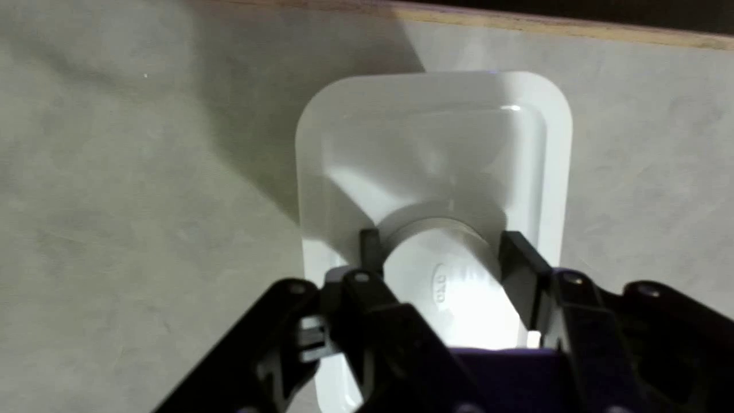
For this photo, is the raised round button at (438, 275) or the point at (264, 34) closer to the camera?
The raised round button at (438, 275), it seems.

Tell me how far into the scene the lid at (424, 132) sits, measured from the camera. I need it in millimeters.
Looks like 160 mm.

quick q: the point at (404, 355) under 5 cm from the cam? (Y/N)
N.

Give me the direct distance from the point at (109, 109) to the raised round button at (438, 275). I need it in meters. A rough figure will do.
They're about 0.28 m apart.

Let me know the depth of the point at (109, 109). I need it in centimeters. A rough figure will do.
Its depth is about 31 cm.

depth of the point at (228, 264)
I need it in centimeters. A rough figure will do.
35 cm or so.

